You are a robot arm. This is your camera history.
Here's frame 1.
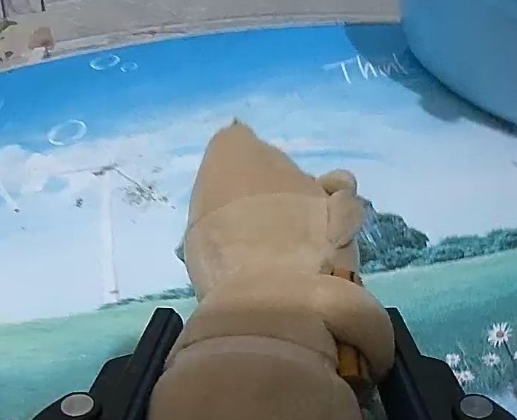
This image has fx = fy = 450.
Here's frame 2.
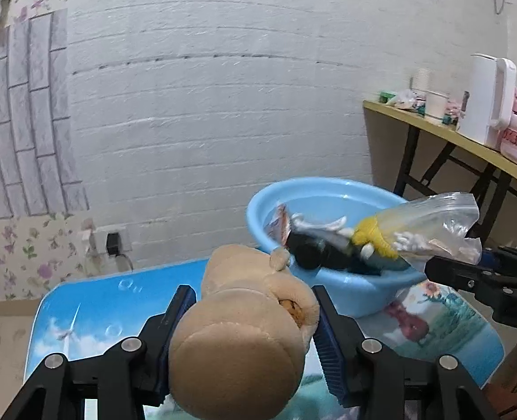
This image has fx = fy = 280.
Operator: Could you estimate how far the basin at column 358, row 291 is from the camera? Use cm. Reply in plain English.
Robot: About 22.2 centimeters.
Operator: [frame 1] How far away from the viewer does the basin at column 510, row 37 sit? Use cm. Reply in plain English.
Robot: Close to 17.8 centimeters.
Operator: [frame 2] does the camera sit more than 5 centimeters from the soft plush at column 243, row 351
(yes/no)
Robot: Yes.
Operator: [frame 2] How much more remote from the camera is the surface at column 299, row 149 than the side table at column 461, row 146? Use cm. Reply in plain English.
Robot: Something like 33.9 centimeters.
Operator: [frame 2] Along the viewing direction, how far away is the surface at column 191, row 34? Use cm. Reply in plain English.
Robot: That's 57.6 centimeters.
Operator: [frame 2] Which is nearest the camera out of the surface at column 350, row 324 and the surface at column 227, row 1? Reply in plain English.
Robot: Looks like the surface at column 350, row 324.
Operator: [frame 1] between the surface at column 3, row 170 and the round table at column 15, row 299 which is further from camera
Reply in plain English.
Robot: It would be the surface at column 3, row 170.
